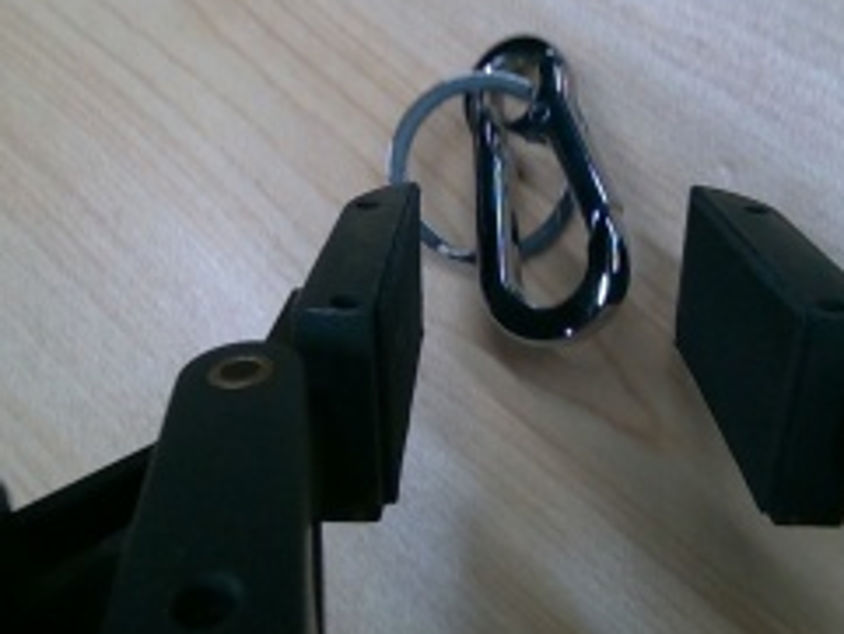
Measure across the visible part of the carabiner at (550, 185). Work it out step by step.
Physical size: about 1.9 cm
Edges: (478, 207), (596, 172)
Apparent size = sqrt((596 - 478)^2 + (207 - 172)^2) = 123 px
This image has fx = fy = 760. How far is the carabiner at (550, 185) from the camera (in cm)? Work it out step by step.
Distance = focal length * physical size / apparent size = 760 * 1.9 / 123 = 11.7 cm
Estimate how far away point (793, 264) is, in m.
0.077
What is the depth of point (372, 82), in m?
0.130
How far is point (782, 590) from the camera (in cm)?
10.5
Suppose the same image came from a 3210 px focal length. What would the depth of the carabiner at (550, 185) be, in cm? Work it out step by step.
Distance = focal length * physical size / apparent size = 3210 * 1.9 / 123 = 49.6 cm
